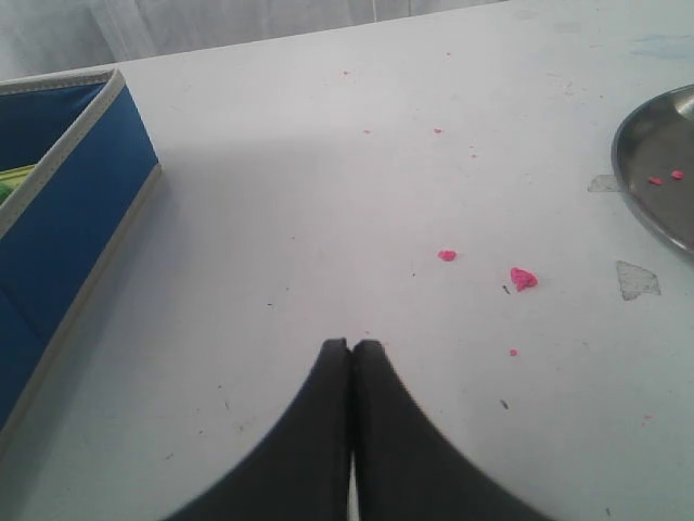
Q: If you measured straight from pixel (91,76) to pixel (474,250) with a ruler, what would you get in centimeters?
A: 30.9
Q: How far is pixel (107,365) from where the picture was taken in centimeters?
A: 30.7
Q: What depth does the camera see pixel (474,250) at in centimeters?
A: 34.4
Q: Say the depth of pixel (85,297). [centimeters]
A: 35.0
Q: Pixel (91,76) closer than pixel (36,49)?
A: Yes
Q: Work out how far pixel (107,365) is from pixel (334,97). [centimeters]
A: 33.5
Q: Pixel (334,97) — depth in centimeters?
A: 53.4
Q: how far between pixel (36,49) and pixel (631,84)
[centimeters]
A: 71.2
